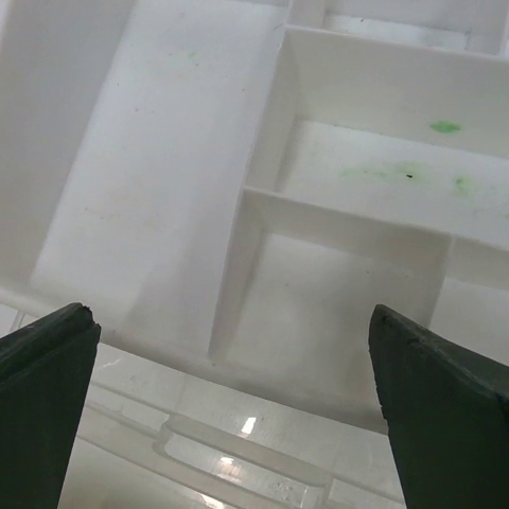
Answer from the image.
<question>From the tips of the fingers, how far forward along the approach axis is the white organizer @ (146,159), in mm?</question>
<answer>74 millimeters</answer>
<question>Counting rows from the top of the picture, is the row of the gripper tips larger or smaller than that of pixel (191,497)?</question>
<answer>smaller</answer>
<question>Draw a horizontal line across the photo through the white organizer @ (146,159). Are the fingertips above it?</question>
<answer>no</answer>
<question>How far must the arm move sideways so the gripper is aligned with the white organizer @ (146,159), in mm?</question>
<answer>left 37 millimeters</answer>
